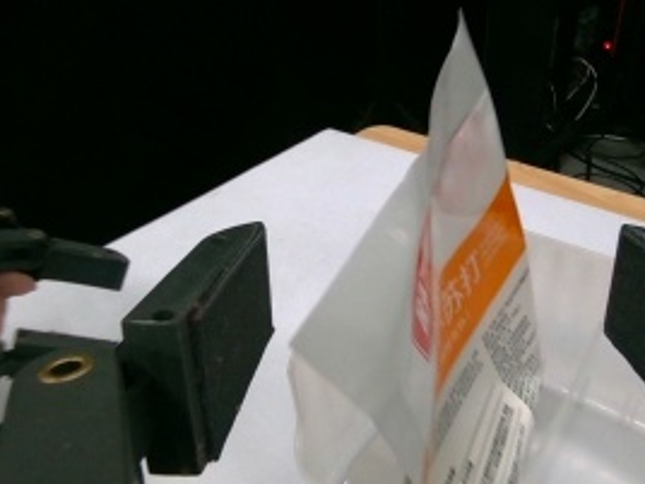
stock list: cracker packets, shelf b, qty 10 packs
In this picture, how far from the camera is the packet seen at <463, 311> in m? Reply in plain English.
Relative to the camera, the packet seen at <463, 311> sits at a depth of 0.184 m.
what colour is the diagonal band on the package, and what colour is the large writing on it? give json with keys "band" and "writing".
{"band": "orange", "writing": "white"}
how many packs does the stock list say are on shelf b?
the stock list says 10 packs.
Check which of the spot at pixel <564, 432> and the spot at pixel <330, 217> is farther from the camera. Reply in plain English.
Given the spot at pixel <564, 432> and the spot at pixel <330, 217>, the farther one from the lens is the spot at pixel <330, 217>.
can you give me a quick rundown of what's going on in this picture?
a shiny packet with an orange band and printed text is standing up in a clear plastic container on a white tabletop. dark gripper jaws are on both sides of the view, and there's a bit of wooden edge behind the table. the background is mostly black, with some cables and a small red light at the upper right.
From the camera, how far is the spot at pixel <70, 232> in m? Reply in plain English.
Along the camera's viewing axis, the spot at pixel <70, 232> is 0.994 m out.
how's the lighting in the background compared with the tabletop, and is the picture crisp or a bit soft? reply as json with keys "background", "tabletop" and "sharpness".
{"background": "very dark", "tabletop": "bright", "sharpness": "a bit soft"}
